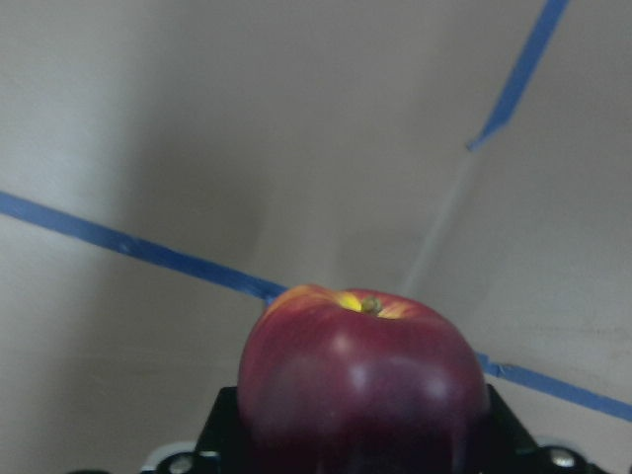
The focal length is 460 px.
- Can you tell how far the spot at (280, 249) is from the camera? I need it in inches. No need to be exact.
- Around 9 inches.
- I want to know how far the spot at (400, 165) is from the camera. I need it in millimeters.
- Around 214 millimeters.
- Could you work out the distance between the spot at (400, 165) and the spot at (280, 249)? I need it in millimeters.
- Around 69 millimeters.
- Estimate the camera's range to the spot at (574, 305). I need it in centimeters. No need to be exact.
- Around 24 centimeters.
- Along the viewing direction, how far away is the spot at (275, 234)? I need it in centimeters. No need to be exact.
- Around 22 centimeters.
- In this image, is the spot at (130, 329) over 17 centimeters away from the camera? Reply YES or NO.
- YES.
